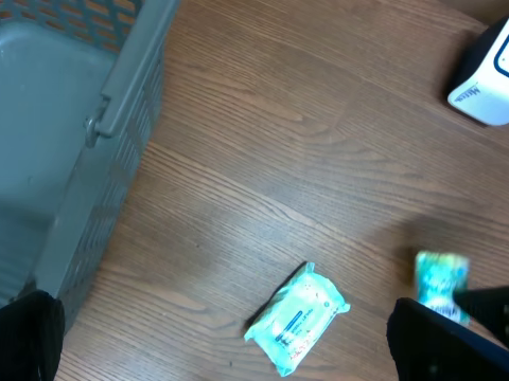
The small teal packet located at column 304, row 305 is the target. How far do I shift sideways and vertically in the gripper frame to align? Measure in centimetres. right 10 cm and down 24 cm
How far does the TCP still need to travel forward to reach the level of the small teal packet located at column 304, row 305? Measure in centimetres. roughly 25 cm
